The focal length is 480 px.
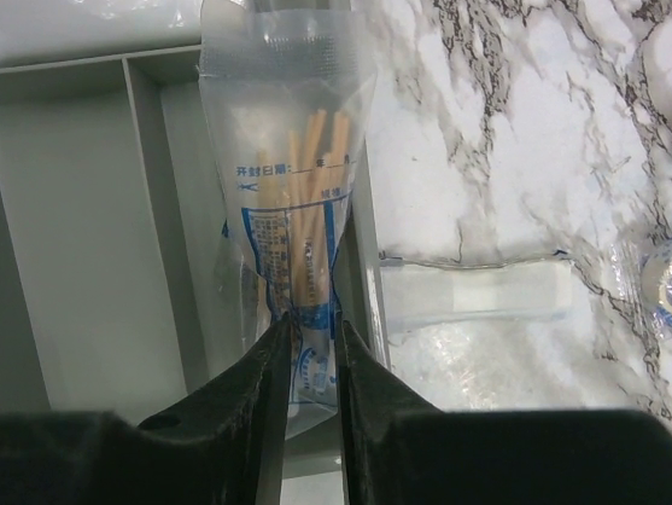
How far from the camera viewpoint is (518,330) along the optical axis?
20.5cm

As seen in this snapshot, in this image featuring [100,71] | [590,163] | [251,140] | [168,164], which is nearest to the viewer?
[251,140]

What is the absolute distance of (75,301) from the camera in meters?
0.18

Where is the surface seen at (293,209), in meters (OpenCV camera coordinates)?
(-0.012, -0.012, 0.133)

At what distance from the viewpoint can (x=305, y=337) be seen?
144 mm

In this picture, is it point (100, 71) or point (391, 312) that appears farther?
point (391, 312)

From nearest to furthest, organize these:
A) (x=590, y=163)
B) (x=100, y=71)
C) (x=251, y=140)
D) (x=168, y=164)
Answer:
1. (x=251, y=140)
2. (x=100, y=71)
3. (x=168, y=164)
4. (x=590, y=163)

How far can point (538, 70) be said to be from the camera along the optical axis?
0.19 m

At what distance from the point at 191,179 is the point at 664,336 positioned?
216 millimetres

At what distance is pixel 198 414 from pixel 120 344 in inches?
5.11

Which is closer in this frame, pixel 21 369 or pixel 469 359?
pixel 21 369

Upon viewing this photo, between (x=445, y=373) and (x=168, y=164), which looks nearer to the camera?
(x=168, y=164)

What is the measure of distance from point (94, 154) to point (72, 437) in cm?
17.0

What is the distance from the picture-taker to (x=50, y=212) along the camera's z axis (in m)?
0.18

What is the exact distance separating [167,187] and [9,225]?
0.07 meters

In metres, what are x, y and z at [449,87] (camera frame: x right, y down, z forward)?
(0.045, -0.066, 0.191)

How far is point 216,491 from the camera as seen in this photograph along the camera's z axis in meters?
0.06

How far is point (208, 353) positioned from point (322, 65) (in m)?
0.12

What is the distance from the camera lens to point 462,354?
20.4cm

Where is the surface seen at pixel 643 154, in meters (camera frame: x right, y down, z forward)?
(0.130, -0.042, 0.201)

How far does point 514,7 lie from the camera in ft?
0.62

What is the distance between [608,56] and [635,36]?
0.52 inches

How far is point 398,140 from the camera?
0.19m
